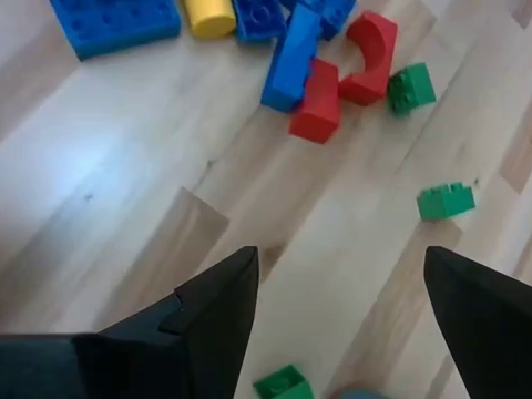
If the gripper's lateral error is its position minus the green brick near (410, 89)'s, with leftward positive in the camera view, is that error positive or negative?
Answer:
positive
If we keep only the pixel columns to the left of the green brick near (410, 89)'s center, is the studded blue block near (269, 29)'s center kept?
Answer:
yes
